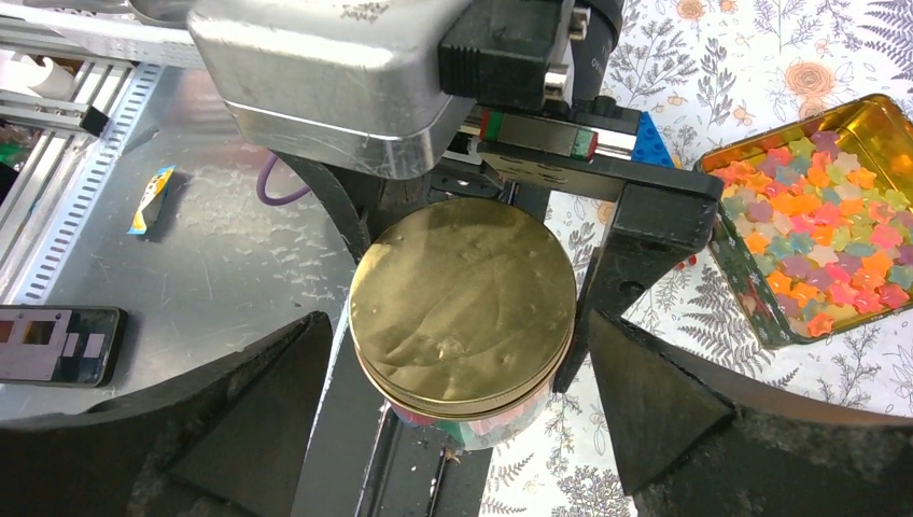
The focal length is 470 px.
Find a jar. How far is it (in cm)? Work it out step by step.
Position in the image: (464, 293)
Edges: (355, 274), (562, 357)
Apparent span = √((562 − 355)² + (357 − 274)²) = 223 px
True span ≈ 8.0 cm
Depth = focal length × true span / apparent span = 470 × 8.0 / 223 = 16.9 cm
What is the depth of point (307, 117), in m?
0.08
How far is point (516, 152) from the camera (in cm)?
12.0
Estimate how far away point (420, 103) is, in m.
0.07
